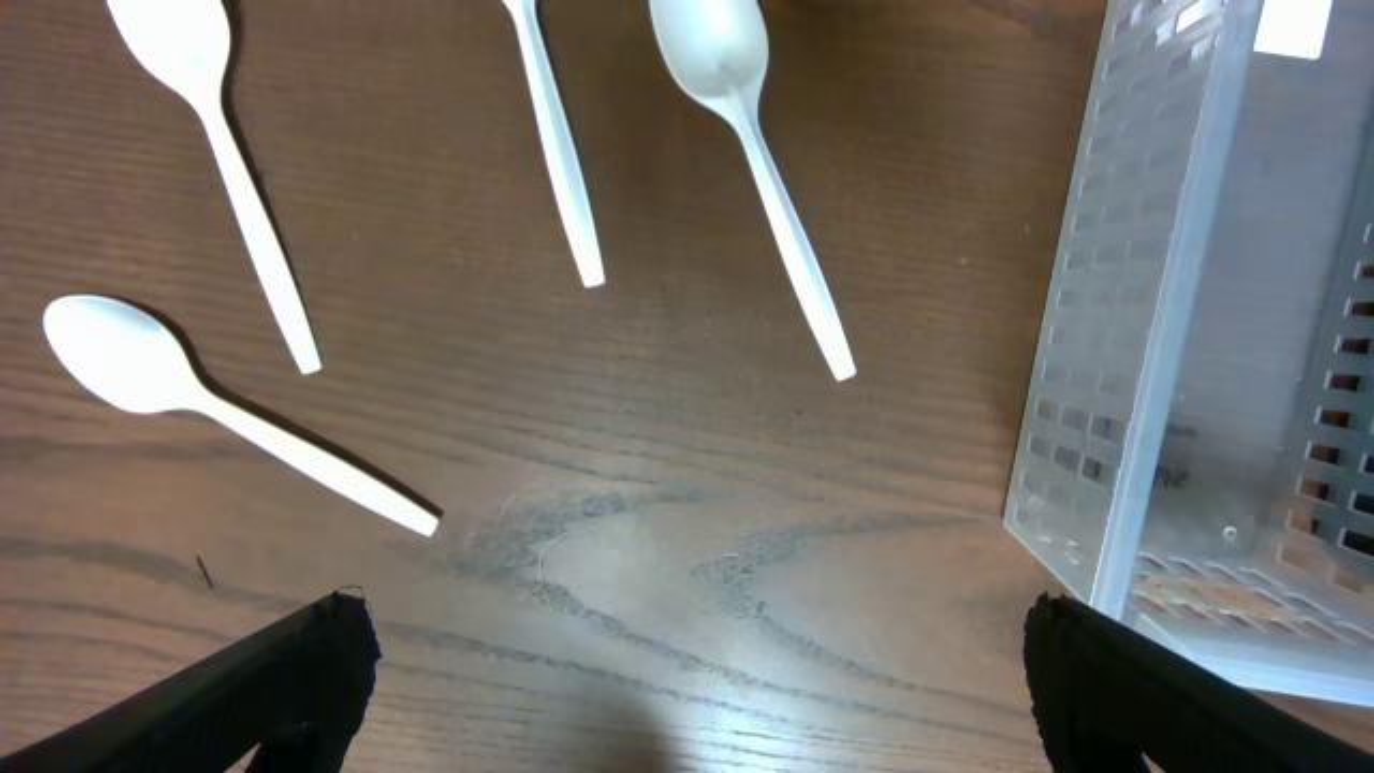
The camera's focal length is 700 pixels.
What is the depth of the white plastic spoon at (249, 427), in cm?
26.4
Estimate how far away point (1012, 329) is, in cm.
26.6
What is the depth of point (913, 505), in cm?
27.3
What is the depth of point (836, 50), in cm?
25.4
